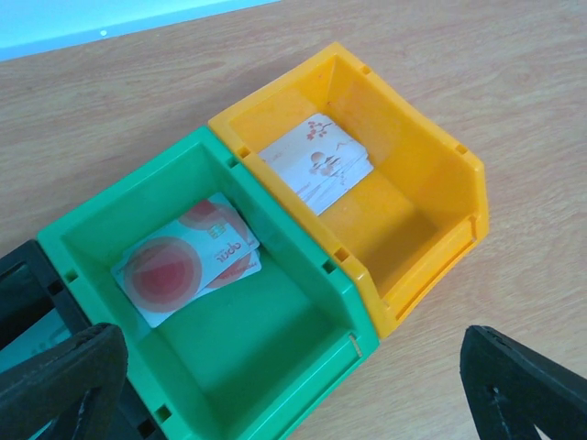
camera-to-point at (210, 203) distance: 27.1 centimeters.
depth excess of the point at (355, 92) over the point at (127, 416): 10.2 centimeters.
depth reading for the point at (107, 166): 30.9 centimeters.
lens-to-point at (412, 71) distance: 36.1 centimeters.
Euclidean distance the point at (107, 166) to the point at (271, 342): 20.4 centimeters.
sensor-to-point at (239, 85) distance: 34.6 centimeters.
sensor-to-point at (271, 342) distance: 25.9 centimeters.
